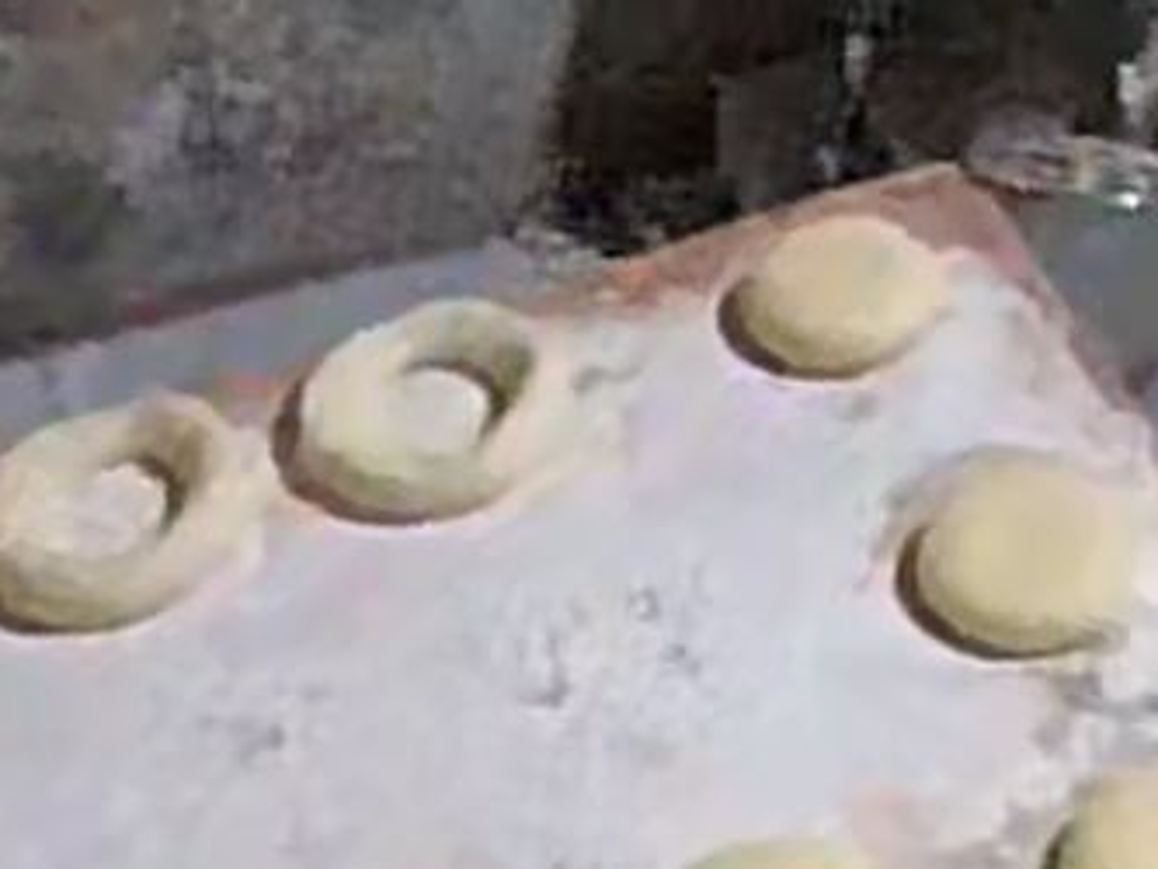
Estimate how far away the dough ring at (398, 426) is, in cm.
73.1
